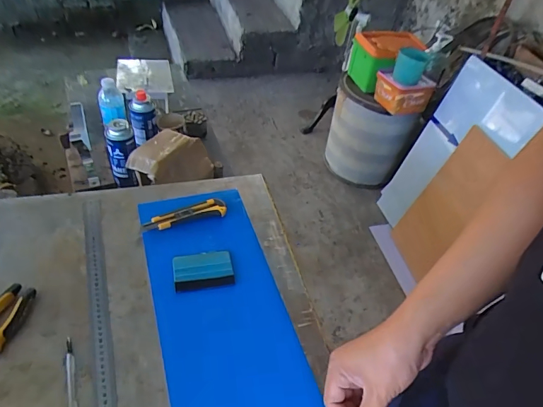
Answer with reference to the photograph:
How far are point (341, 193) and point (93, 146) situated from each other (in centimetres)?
118.0

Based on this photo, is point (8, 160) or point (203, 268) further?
point (8, 160)

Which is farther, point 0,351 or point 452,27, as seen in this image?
point 452,27

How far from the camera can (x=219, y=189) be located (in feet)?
2.786

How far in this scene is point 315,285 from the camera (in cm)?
157.1

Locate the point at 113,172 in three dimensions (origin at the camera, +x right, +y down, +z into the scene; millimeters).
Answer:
(-392, -78, 1020)

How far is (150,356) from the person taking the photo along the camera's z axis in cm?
58.7

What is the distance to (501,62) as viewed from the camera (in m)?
1.421

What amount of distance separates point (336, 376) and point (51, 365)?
392 millimetres

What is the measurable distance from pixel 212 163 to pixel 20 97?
6.595 feet

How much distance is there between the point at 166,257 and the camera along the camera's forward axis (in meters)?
0.697

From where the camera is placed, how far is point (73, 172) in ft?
3.419

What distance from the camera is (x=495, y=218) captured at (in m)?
0.395

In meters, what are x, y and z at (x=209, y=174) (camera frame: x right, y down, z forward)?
(-0.160, -0.074, 1.065)

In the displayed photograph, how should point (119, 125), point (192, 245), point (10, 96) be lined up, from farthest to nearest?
point (10, 96)
point (119, 125)
point (192, 245)

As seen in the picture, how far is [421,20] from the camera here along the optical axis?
252.9 centimetres

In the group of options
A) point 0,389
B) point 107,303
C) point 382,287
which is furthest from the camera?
point 382,287

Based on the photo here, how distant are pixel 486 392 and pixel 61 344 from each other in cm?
53.9

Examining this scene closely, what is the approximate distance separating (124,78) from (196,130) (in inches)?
9.70

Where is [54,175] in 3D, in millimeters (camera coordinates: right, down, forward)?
(-968, -125, 1840)

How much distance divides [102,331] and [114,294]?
0.201 ft

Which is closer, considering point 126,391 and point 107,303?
point 126,391

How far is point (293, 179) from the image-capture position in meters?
2.012
